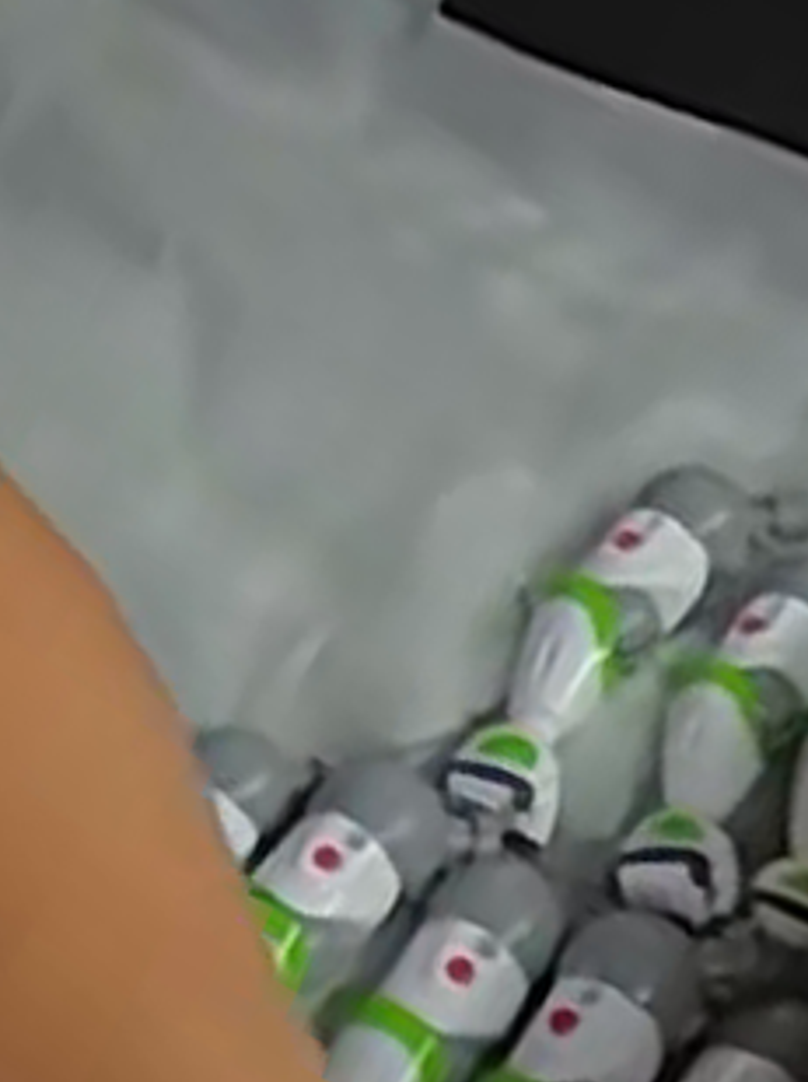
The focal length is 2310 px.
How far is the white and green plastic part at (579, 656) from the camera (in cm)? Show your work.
Opposite edges: (721, 476), (474, 847)
Physical size ≈ 12.3 cm
Size in pixels = √((721 − 474)² + (847 − 476)²) = 446 px
Distance from the camera = focal length × physical size / size in pixels = 2310 × 12.3 / 446 = 63.7 cm
